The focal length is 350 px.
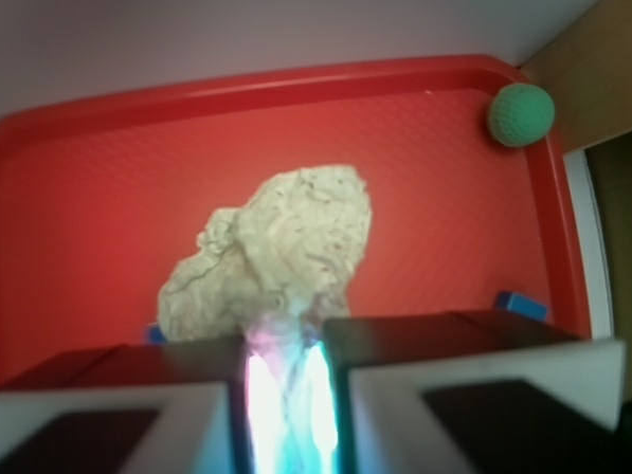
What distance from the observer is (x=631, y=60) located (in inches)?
6.81

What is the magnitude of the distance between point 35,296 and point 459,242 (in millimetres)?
288

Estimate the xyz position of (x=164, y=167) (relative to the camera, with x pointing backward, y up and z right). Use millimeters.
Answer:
(-226, 46, -101)

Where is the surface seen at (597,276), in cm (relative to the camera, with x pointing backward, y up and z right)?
(-25.0, -2.9, 20.5)

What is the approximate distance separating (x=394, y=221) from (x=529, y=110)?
4.39 inches

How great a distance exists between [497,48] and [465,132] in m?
0.060

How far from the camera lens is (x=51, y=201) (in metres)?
0.216

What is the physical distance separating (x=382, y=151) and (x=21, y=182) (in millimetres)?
250

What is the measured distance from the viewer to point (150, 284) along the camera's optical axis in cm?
21.8

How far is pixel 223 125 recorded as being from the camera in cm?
23.4

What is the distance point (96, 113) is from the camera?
222mm

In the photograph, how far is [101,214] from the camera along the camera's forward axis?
8.61 inches

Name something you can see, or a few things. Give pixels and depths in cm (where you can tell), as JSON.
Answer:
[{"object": "red tray", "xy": [98, 153], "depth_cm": 22.3}, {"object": "white paper", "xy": [283, 253]}]

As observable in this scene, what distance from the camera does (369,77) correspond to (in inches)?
9.33

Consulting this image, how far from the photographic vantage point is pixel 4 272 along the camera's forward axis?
0.684ft
